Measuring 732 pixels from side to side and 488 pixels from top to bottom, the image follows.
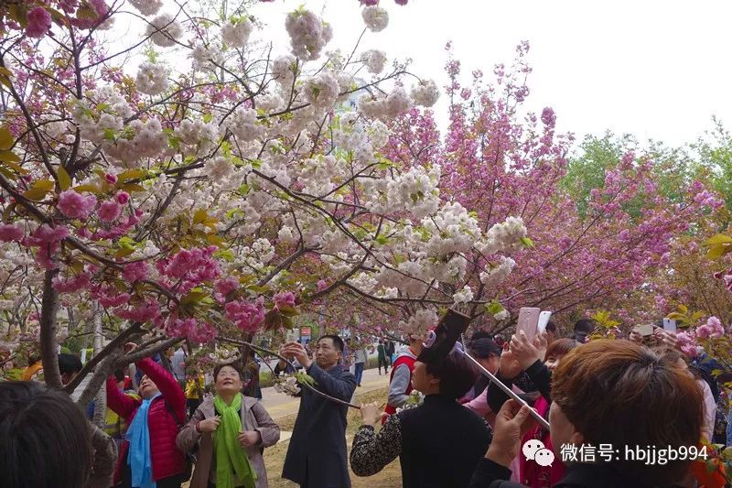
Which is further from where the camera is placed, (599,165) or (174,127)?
(599,165)

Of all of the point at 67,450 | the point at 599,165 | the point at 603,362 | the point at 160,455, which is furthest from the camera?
the point at 599,165

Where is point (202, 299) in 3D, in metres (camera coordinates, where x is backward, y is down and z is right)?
(-2.57, 0.23, -0.68)

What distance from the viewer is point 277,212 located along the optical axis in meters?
4.48

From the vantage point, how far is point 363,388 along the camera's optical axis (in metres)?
16.6

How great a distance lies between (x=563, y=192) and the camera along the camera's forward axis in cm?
1427

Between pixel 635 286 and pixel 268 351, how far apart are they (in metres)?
8.43

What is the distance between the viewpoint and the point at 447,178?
8.77 meters

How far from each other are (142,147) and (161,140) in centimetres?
9

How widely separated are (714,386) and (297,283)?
295 cm

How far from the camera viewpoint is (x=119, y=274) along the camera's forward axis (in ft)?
9.05

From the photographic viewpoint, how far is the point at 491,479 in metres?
1.84

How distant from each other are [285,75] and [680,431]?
8.56ft

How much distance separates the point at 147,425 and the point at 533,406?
2.86 metres

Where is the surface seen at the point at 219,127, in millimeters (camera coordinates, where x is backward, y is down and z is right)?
(-3322, -628, -794)

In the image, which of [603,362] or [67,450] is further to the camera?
[603,362]

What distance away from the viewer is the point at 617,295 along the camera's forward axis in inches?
408

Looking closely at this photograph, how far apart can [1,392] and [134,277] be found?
4.15ft

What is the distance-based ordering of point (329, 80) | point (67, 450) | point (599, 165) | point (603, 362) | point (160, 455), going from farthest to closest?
point (599, 165) > point (160, 455) > point (329, 80) > point (603, 362) > point (67, 450)

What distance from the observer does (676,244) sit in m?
9.47

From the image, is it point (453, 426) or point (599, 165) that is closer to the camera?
point (453, 426)

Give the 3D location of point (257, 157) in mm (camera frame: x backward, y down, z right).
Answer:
(-4059, -568, -716)

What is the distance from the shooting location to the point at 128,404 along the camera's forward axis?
4.72 metres
